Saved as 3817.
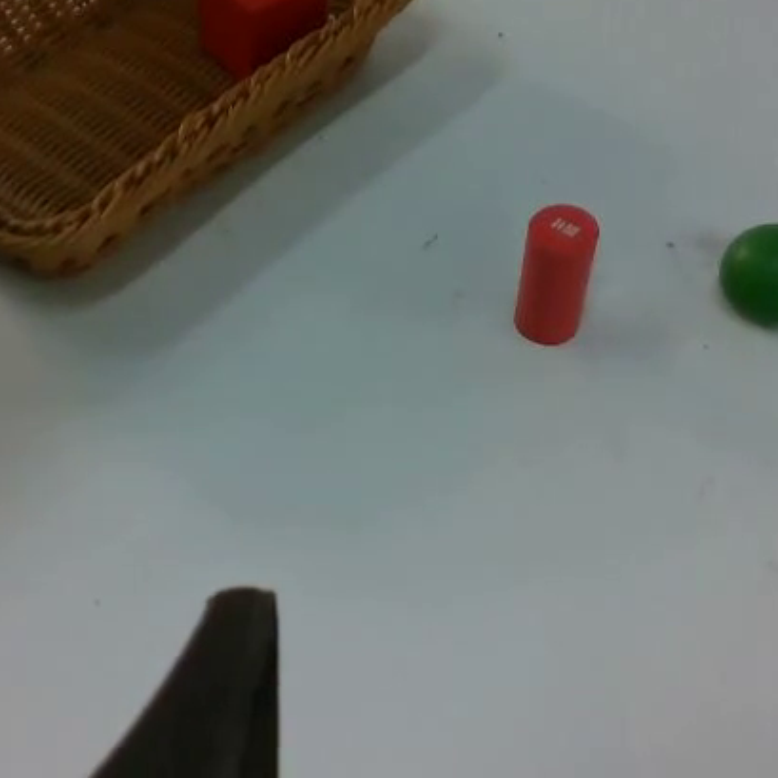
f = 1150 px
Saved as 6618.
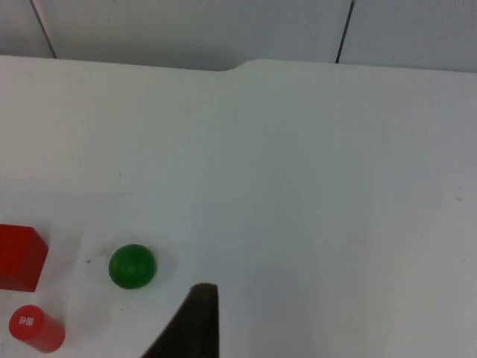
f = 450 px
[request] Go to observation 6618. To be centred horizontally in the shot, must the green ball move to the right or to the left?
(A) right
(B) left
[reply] (A) right
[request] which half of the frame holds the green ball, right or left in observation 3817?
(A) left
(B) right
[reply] (B) right
